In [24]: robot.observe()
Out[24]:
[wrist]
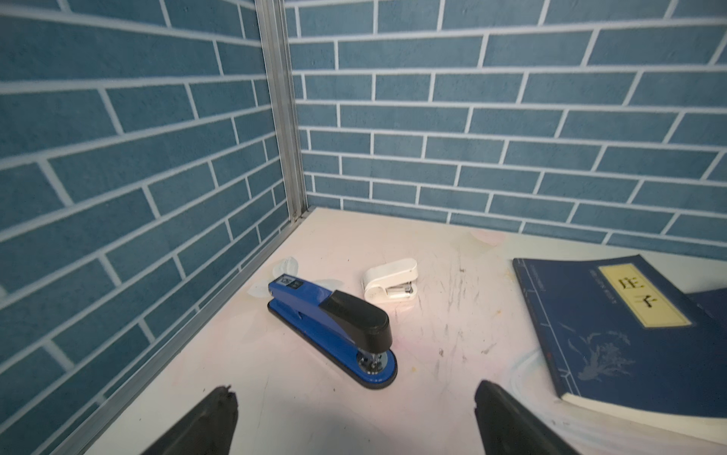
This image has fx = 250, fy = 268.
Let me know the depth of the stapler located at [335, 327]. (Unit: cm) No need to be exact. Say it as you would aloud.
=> Twenty-two centimetres.
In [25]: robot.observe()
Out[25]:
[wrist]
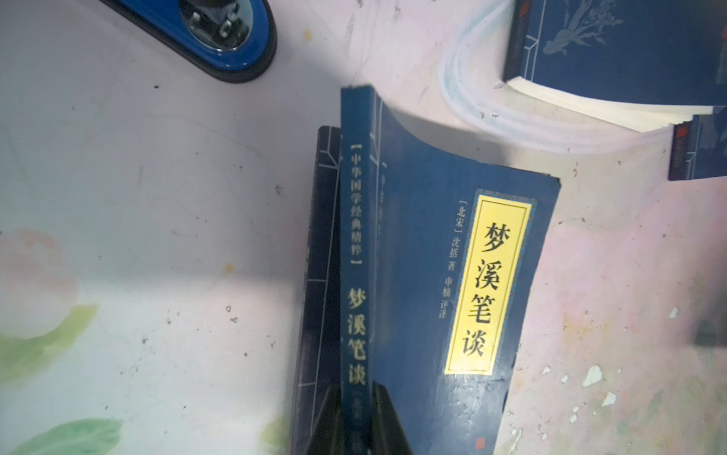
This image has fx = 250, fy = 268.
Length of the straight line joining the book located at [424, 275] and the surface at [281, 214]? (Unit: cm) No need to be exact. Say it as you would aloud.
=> Eight centimetres.
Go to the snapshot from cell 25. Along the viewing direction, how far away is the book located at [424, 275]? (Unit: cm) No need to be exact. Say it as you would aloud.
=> Thirteen centimetres.
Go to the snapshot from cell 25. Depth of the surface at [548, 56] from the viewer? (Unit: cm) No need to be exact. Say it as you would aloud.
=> Fifteen centimetres.
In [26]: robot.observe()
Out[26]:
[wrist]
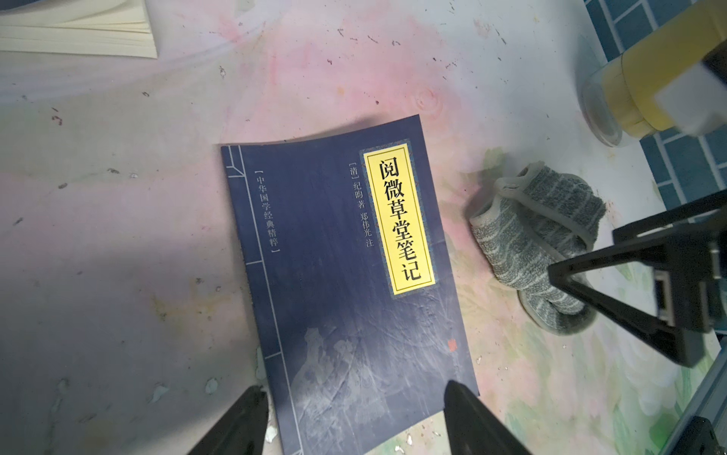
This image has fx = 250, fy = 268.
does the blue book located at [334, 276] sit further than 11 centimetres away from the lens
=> Yes.
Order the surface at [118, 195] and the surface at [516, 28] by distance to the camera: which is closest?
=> The surface at [118, 195].
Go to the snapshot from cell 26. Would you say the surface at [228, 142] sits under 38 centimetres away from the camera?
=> Yes.
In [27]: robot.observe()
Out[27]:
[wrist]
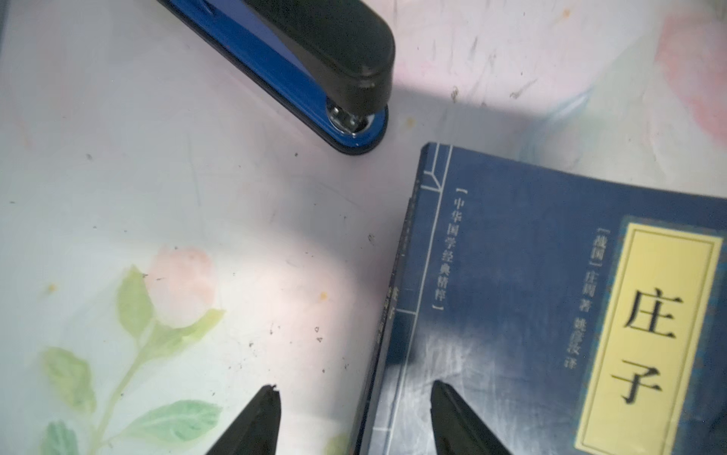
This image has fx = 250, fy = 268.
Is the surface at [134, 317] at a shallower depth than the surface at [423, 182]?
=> No.
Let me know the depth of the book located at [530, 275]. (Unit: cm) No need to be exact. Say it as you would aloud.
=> Eleven centimetres.
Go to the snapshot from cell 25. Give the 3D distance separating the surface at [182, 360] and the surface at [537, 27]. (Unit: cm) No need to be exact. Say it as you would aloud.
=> Twenty-six centimetres.
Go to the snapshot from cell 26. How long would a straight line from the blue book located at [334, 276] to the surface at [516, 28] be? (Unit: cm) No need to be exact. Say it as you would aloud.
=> Thirty-eight centimetres.
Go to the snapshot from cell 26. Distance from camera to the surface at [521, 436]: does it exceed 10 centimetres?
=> Yes.
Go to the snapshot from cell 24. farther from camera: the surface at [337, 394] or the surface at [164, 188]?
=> The surface at [164, 188].
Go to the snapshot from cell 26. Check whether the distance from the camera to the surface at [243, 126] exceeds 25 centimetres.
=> No.
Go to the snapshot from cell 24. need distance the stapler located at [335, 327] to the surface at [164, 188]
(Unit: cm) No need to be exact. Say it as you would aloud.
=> Twenty-four centimetres.
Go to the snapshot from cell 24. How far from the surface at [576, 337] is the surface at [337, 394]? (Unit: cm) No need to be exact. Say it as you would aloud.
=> Twenty-three centimetres.
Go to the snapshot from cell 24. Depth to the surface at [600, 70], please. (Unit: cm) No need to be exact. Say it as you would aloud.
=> Thirty-two centimetres.
